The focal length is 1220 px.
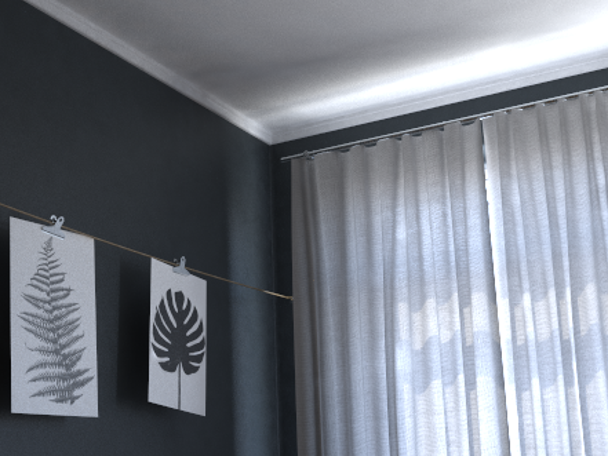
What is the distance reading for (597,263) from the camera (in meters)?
4.91

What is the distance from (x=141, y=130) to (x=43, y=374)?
1.34 m

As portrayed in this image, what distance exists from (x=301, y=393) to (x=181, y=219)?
95cm

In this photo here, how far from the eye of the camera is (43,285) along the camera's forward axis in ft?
13.6

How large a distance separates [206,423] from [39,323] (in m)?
1.23

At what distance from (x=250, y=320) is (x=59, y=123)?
1.48m

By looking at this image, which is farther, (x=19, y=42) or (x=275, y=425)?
(x=275, y=425)

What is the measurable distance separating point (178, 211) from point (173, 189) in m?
0.10

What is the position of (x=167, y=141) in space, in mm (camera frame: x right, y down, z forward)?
(-583, -370, 5192)

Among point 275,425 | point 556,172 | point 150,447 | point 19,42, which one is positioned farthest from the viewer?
point 275,425

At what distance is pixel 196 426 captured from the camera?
5.02 metres

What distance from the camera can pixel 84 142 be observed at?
4.65 metres

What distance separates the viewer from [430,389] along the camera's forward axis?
5.18m

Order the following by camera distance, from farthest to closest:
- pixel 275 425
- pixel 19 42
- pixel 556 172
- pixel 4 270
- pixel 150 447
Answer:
pixel 275 425
pixel 556 172
pixel 150 447
pixel 19 42
pixel 4 270

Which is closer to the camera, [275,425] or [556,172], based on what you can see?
[556,172]

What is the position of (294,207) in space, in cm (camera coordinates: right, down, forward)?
(-5, -9, 565)

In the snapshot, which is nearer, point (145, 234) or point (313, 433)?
point (145, 234)

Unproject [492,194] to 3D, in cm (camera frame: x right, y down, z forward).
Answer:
(79, -14, 524)

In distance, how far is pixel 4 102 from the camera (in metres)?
4.26

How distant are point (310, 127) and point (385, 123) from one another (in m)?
0.38

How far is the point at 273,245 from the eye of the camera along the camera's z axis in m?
5.88

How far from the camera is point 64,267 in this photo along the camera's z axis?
425 centimetres

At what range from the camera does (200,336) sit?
4.96 metres
